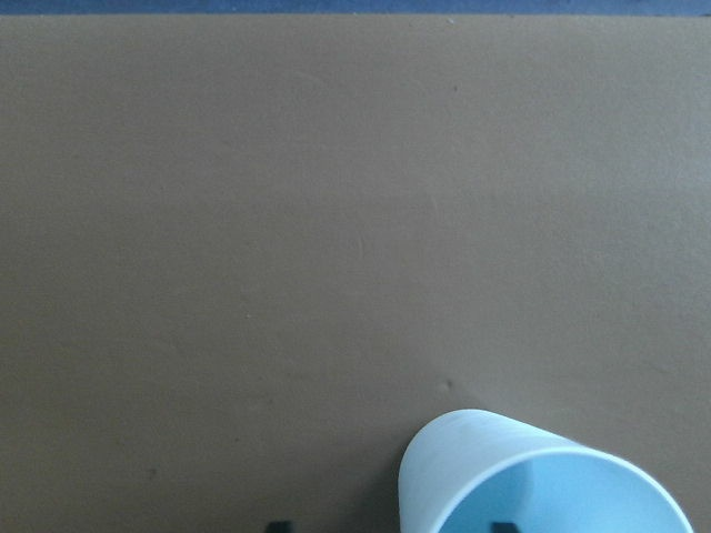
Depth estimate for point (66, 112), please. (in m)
0.205 metres from the camera.

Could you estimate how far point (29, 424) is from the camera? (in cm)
Its depth is about 20.0 centimetres.

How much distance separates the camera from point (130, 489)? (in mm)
Maybe 203 millimetres.

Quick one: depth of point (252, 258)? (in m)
0.209 metres from the camera.

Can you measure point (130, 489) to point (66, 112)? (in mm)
It's about 151 millimetres.

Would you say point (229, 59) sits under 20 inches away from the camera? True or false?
true

